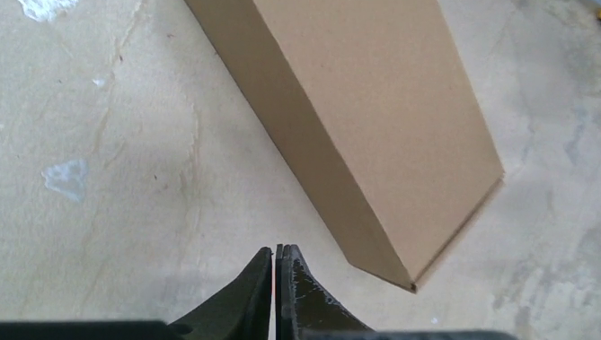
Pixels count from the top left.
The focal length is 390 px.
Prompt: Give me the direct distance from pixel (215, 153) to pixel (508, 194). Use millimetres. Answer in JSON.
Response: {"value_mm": 252}

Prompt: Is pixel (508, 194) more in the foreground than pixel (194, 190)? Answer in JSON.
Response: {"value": false}

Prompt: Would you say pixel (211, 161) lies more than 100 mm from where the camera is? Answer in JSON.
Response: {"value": true}

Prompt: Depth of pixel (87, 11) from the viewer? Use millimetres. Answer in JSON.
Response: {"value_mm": 158}

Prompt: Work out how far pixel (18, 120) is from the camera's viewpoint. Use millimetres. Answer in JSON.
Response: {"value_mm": 148}

